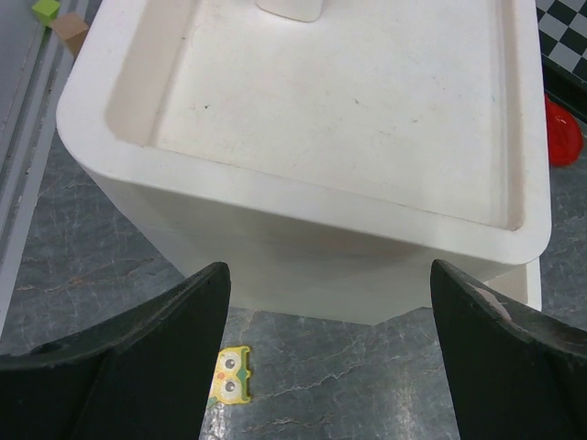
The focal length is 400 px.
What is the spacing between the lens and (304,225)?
146 mm

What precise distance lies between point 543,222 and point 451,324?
0.08 metres

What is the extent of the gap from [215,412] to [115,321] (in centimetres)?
30.0

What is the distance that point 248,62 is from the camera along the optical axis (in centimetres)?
19.2

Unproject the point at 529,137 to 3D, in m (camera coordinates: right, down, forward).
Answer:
(0.111, -0.039, 0.176)

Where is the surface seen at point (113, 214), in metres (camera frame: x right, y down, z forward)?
(-0.179, -0.005, 0.415)

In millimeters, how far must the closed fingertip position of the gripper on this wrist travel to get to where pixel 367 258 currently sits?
32

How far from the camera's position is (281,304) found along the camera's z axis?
33.9 cm

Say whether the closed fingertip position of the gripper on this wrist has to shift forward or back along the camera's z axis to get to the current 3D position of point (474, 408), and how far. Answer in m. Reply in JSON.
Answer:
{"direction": "back", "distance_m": 0.049}

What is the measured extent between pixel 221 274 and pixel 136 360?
5.8 cm

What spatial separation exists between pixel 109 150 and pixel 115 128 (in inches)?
0.53

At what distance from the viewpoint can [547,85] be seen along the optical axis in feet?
1.60

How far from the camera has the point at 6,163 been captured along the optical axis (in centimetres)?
46.2

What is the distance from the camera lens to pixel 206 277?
126 mm

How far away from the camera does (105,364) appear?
7.1cm

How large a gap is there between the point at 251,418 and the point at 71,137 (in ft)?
0.99

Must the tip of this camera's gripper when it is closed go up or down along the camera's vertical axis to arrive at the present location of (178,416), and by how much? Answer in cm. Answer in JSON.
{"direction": "down", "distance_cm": 3.0}

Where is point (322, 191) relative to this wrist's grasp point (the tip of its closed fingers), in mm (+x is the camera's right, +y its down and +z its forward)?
(-3, -30, -3)

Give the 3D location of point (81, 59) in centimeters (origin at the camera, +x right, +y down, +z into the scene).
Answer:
(-7.3, -5.5, 14.4)

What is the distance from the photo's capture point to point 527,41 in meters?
0.20

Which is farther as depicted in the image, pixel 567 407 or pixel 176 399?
pixel 176 399

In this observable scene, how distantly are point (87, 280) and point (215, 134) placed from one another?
0.924ft

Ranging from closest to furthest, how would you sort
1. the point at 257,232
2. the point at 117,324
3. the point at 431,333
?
the point at 117,324
the point at 257,232
the point at 431,333

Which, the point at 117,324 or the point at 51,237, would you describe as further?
the point at 51,237

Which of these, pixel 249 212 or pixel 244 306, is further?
pixel 244 306

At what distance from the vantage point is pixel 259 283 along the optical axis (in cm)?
26.4

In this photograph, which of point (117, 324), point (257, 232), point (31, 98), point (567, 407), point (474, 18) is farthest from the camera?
point (31, 98)
